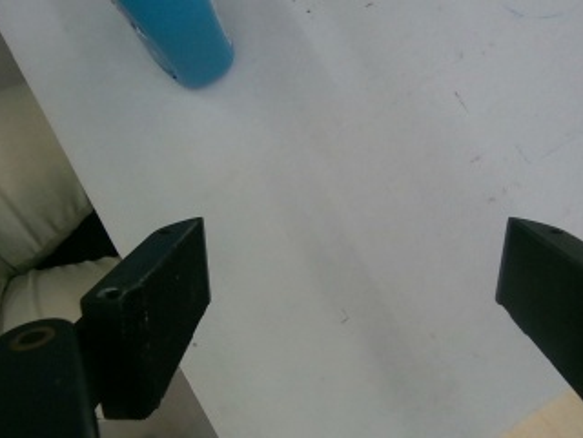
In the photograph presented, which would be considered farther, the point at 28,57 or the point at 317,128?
the point at 28,57

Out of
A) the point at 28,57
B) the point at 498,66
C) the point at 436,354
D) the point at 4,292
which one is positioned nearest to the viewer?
the point at 436,354

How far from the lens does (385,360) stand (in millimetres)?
233

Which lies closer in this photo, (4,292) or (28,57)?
(28,57)

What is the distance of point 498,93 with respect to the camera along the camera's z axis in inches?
9.79

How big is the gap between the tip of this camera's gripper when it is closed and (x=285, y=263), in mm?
137

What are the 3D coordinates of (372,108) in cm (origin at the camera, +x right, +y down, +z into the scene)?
(5.3, -7.2, 25.4)

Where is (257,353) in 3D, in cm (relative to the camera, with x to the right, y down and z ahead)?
(-2.0, 8.1, 24.0)

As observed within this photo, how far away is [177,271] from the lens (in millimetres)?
84

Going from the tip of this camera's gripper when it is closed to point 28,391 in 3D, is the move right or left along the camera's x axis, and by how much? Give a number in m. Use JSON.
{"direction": "left", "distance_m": 0.051}

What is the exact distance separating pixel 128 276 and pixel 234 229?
0.18 m

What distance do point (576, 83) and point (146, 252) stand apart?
11.28 inches

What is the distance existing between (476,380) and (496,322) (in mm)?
36

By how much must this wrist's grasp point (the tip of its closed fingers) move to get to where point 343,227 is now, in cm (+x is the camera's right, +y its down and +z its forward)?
(1.7, -0.1, 13.4)

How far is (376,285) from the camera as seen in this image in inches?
9.41

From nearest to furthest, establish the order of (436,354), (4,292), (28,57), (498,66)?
(436,354) < (498,66) < (28,57) < (4,292)

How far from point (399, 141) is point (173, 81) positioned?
0.507 feet

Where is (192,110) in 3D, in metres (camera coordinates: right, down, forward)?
(-0.065, -0.071, 0.264)

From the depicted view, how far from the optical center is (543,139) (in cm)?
24.2

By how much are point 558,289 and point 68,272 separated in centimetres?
46.1

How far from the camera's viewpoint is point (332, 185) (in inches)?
9.83

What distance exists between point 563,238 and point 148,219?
230 millimetres

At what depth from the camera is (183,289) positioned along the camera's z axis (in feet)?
0.28

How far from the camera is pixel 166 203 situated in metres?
0.26

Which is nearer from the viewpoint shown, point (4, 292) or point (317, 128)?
point (317, 128)

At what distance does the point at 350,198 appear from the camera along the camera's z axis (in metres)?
0.25

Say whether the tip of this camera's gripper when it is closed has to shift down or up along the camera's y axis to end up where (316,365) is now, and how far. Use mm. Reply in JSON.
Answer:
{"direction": "down", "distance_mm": 81}
